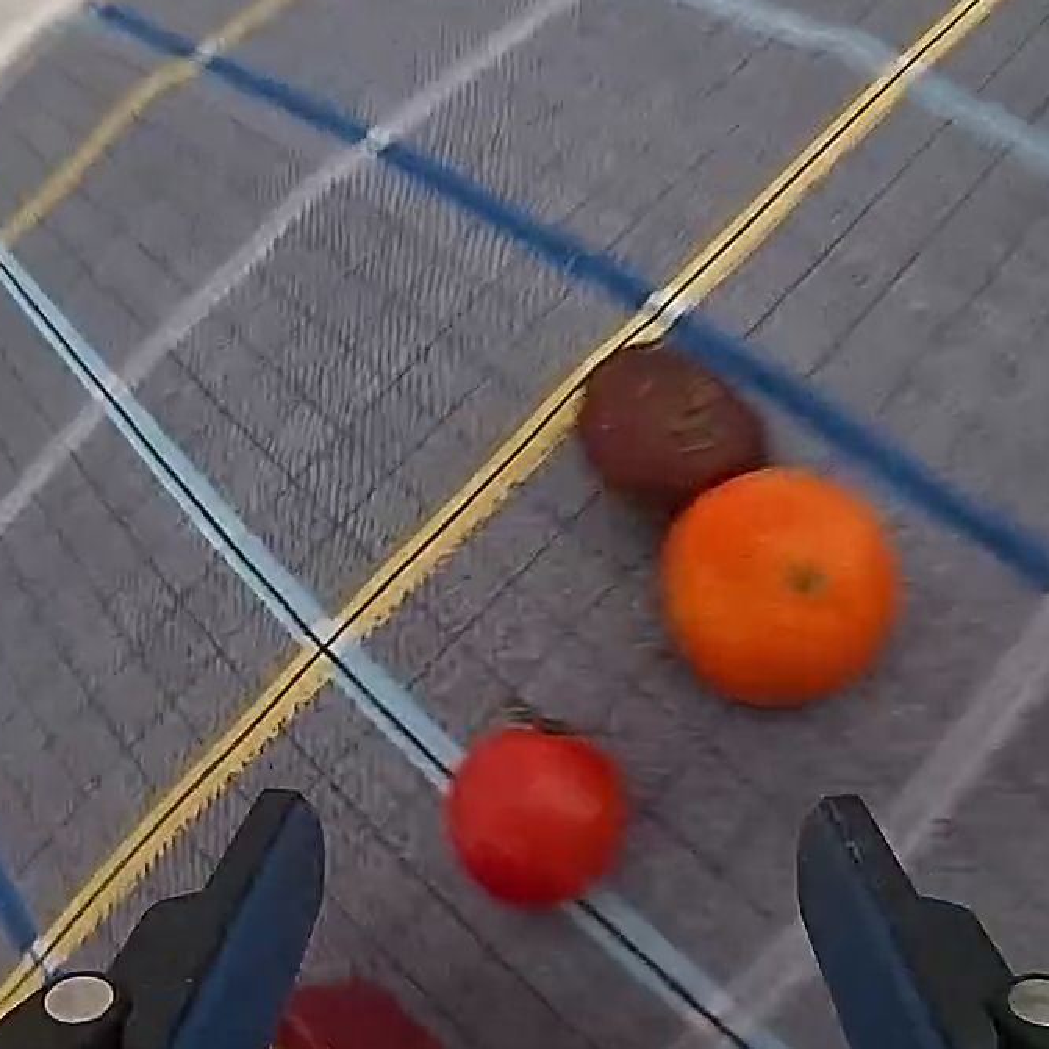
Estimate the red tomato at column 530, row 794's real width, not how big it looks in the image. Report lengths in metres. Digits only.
0.030
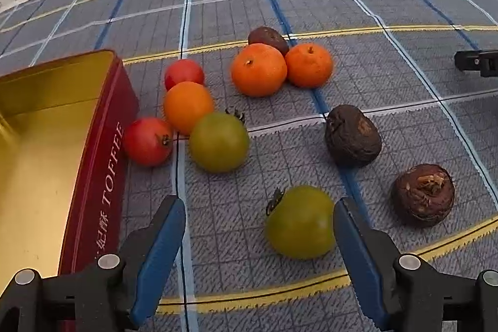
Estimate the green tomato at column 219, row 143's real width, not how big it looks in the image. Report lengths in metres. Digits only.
0.034
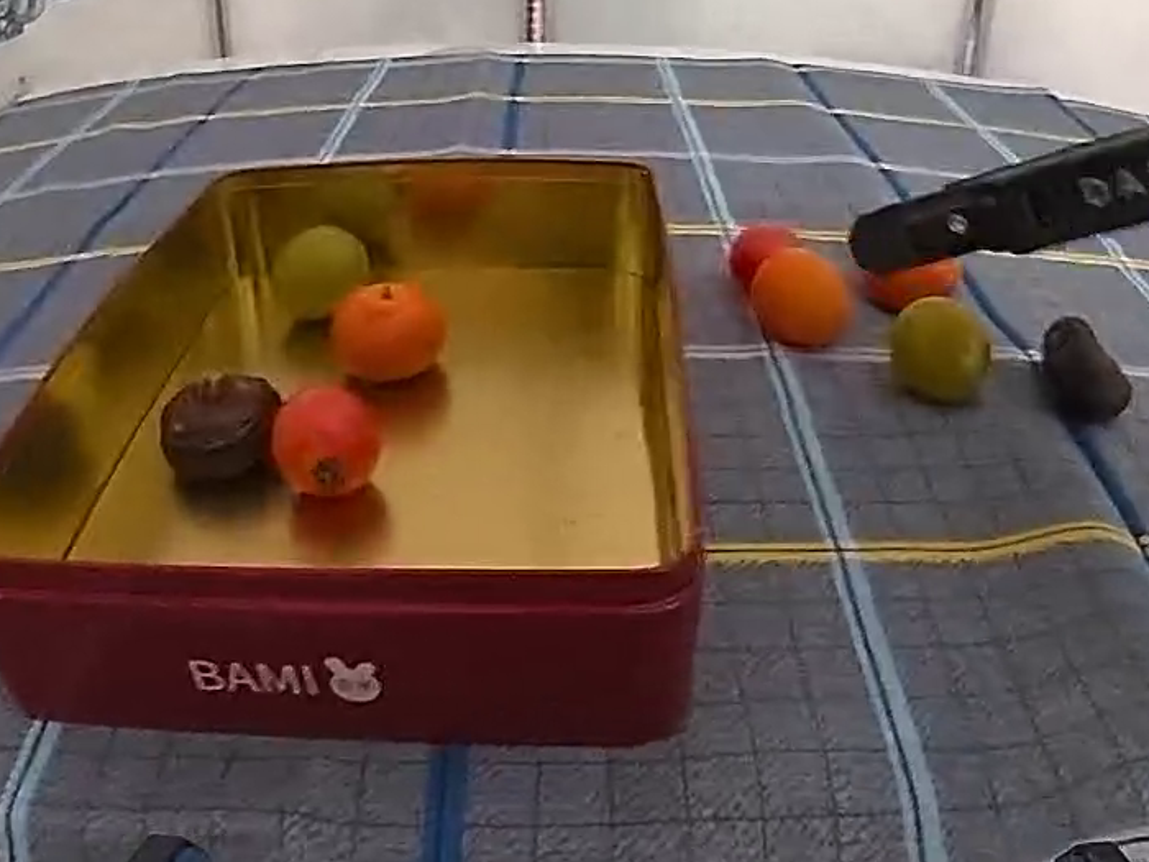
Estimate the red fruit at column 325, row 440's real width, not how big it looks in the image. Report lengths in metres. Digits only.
0.032
